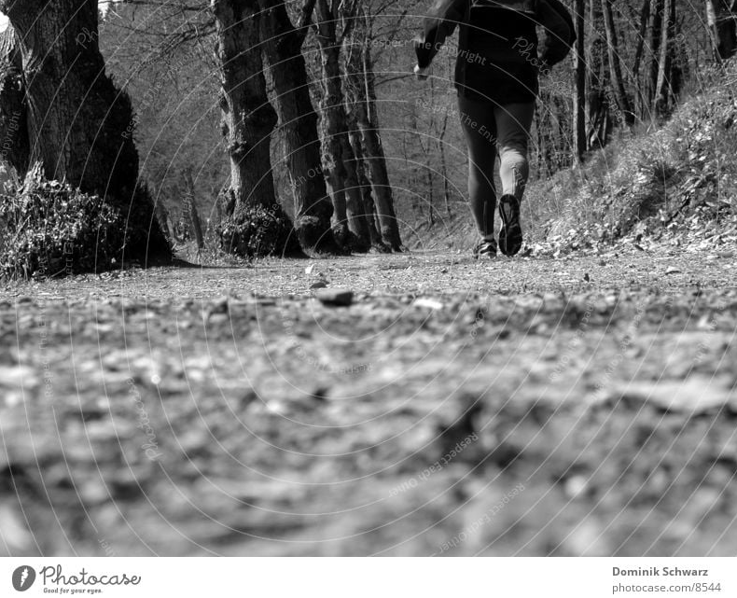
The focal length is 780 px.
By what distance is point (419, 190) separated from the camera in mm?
40419

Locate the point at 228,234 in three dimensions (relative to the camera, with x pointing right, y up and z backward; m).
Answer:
(-1.87, 0.86, -10.40)

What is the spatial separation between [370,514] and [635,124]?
47.9 ft

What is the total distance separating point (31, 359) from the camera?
2.06 meters

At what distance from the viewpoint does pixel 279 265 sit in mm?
8850

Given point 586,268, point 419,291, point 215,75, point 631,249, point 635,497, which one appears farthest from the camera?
point 215,75

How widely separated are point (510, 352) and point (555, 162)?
63.3ft

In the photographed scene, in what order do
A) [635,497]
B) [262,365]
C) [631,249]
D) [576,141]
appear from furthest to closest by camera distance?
[576,141], [631,249], [262,365], [635,497]

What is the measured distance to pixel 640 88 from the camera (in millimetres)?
16550

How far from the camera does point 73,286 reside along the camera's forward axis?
6381mm

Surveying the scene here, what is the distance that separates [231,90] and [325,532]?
9861 mm

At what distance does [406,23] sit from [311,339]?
19.2 m

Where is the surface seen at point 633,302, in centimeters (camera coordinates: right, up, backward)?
(90, -1, -265)

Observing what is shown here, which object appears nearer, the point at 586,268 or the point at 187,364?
the point at 187,364

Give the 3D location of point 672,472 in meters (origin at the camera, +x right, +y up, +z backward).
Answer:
(0.58, -0.33, -1.50)

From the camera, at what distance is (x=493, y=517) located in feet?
4.49

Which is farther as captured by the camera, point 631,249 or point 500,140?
point 631,249

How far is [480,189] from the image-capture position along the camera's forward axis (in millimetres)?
6167

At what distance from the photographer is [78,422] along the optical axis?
5.41 feet

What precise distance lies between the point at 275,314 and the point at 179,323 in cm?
30

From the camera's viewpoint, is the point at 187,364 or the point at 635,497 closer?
the point at 635,497

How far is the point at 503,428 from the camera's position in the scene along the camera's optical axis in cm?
164

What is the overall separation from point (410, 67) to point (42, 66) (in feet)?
53.8
